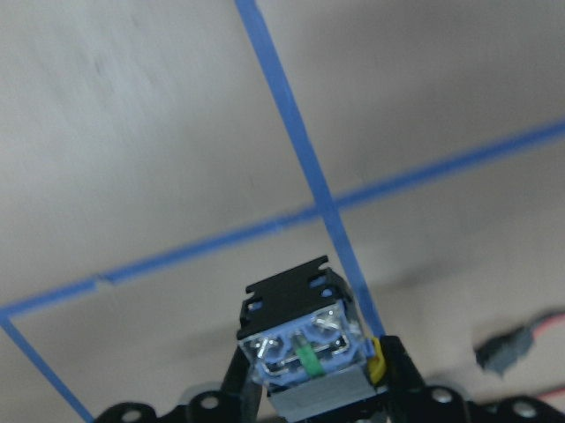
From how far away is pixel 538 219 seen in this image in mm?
240

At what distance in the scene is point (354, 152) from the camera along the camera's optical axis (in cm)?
22.6

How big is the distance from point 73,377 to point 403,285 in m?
0.251

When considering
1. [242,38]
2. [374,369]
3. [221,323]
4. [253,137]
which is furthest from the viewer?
[221,323]

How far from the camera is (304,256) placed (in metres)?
0.256

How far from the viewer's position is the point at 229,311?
0.276 m

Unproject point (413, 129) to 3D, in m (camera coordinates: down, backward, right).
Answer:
(-0.045, -0.220, 0.069)

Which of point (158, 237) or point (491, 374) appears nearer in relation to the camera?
point (158, 237)

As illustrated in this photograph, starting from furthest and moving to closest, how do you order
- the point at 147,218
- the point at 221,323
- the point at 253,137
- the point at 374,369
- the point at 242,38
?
the point at 221,323, the point at 147,218, the point at 253,137, the point at 242,38, the point at 374,369

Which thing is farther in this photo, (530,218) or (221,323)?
(221,323)

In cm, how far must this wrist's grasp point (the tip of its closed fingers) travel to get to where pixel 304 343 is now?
4.4

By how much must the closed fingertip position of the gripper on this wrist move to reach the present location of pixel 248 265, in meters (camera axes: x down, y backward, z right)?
(-0.024, -0.100, -0.036)

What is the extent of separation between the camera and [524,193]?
0.233 meters

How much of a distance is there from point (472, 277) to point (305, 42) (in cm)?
17.4

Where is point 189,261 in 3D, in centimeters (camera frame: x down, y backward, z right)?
(3.1, -26.0, -6.1)

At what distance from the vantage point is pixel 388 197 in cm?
23.7

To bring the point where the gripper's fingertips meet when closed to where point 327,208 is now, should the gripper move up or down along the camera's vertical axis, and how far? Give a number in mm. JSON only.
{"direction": "up", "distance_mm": 60}

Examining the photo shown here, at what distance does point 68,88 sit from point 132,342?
0.175 meters

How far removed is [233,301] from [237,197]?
76 millimetres

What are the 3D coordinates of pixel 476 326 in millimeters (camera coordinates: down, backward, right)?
(76, -275, 129)

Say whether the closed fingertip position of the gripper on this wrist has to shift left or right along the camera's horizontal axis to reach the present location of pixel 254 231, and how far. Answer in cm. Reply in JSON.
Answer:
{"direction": "left", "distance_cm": 3.1}

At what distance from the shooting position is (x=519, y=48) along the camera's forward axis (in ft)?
0.658

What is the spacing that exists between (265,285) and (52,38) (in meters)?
0.169

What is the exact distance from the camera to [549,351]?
0.928 feet

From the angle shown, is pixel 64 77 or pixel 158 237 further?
pixel 158 237

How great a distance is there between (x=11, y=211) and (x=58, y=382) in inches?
5.69

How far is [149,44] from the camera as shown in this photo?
20.6 cm
